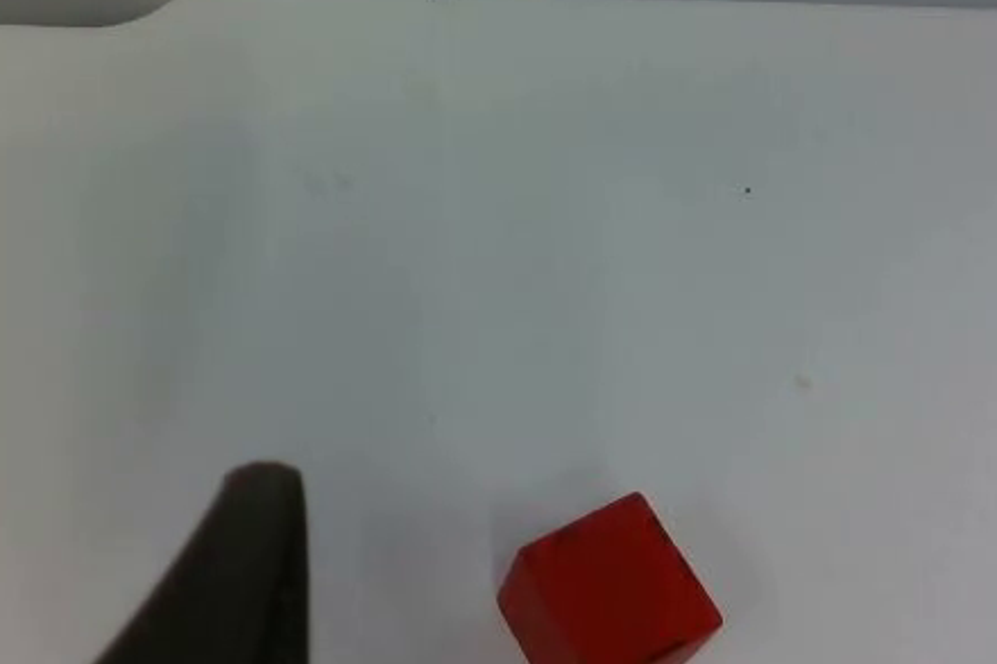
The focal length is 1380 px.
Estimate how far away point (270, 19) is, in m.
0.657
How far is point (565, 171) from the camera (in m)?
0.619
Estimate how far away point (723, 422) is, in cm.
55.0
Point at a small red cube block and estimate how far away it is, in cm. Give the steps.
Pixel: (610, 597)
Edges: (523, 649), (685, 560)
Size in the image = √((685 − 523)² + (649 − 560)²) = 185 px
True size ≈ 6.6 cm
Depth = focal length × true size ÷ size in the image = 1380 × 6.6 ÷ 185 = 49.2 cm
